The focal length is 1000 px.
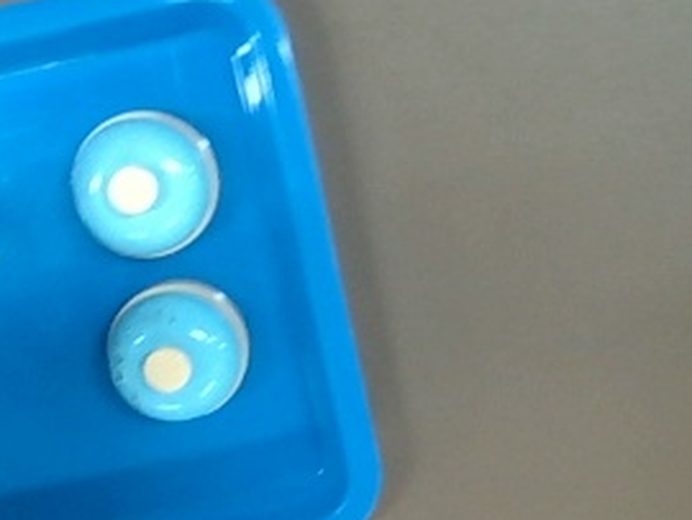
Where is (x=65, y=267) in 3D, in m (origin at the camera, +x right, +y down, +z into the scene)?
(-0.130, 0.004, 0.461)

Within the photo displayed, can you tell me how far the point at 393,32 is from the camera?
1.480ft

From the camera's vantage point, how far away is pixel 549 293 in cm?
46.8

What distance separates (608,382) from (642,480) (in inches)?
2.11

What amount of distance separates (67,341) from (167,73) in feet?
0.436

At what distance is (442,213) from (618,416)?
0.132m

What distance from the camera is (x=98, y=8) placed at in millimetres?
418

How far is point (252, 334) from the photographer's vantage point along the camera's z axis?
0.466m

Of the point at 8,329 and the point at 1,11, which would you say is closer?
the point at 1,11

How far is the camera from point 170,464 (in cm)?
47.5

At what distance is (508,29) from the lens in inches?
17.77

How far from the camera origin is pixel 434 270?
46.5 cm

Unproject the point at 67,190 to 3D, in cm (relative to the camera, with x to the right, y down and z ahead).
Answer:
(-12.6, -3.1, 45.6)

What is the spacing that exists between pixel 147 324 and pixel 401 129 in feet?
0.470

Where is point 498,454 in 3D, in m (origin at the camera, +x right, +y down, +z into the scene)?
(0.074, 0.095, 0.478)

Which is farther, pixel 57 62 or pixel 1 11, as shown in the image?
pixel 57 62

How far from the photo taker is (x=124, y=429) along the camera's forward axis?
18.61 inches

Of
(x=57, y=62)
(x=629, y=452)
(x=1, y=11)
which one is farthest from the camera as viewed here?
(x=629, y=452)

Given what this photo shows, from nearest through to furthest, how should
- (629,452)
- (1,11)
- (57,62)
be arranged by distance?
1. (1,11)
2. (57,62)
3. (629,452)

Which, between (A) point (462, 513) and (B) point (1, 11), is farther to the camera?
(A) point (462, 513)

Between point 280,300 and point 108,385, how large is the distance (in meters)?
0.092

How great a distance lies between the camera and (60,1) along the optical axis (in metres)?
0.418

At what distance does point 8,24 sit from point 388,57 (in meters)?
0.162
